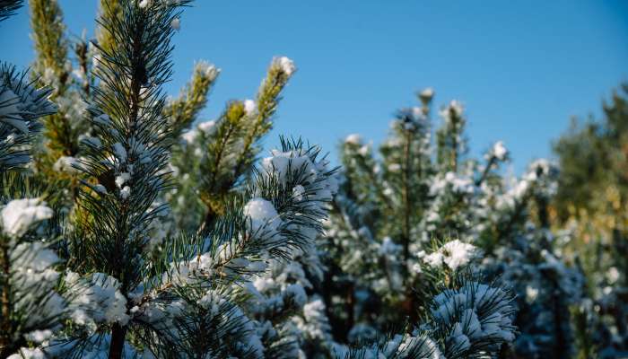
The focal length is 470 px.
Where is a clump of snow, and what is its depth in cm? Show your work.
Location: (96, 300)
Edges: (65, 279), (129, 317)
Size in the image = sqrt((129 - 65)^2 + (317 - 279)^2) = 74 px
Real size ≈ 10.0 cm
Distance = focal length * real size / size in the image = 470 * 10.0 / 74 = 63.5 cm
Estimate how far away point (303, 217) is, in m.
0.782
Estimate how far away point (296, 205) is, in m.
0.765
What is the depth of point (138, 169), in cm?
78.1
